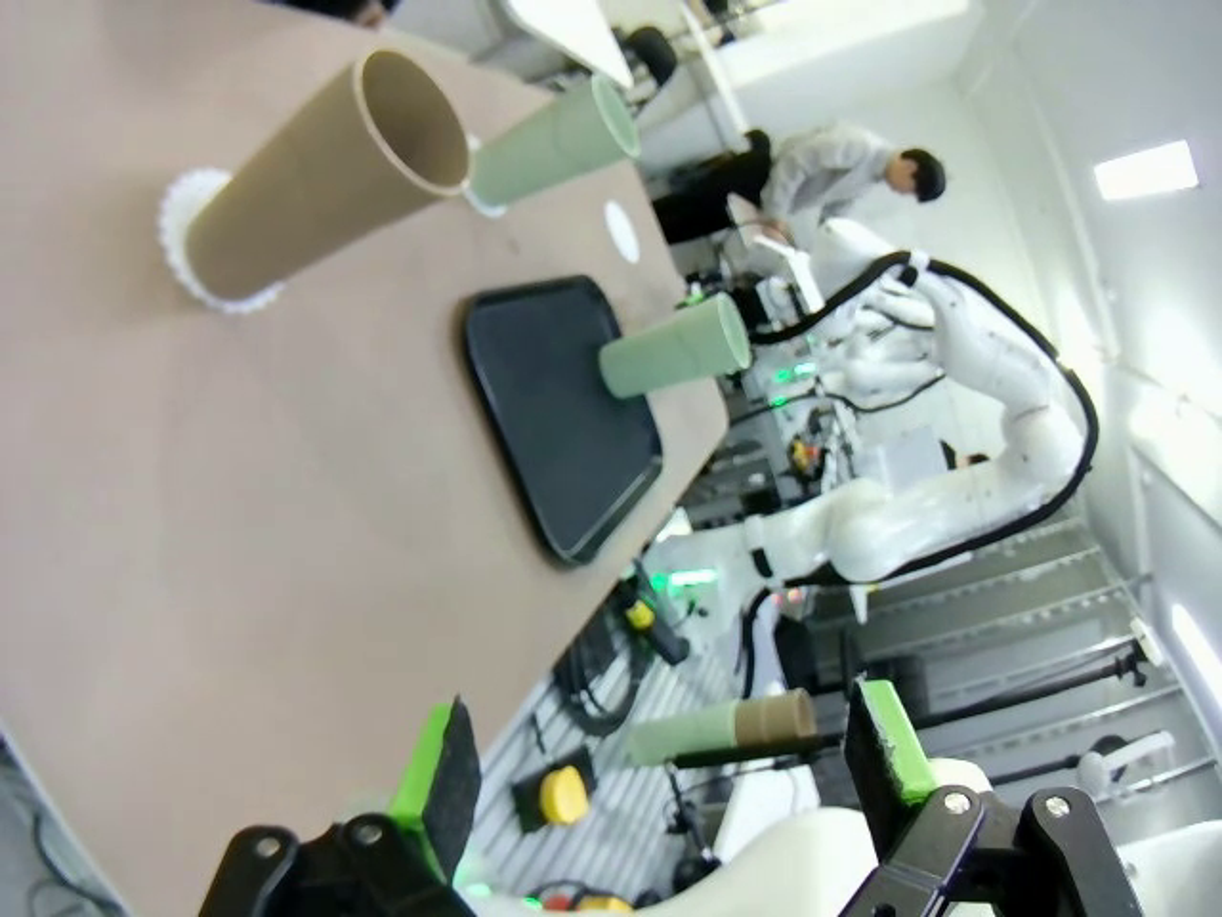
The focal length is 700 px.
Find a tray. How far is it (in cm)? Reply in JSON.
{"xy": [558, 413], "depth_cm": 68.8}
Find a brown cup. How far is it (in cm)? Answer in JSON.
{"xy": [327, 182], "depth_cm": 28.5}
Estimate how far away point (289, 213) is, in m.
0.301
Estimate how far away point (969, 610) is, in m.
4.263
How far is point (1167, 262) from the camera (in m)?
2.408
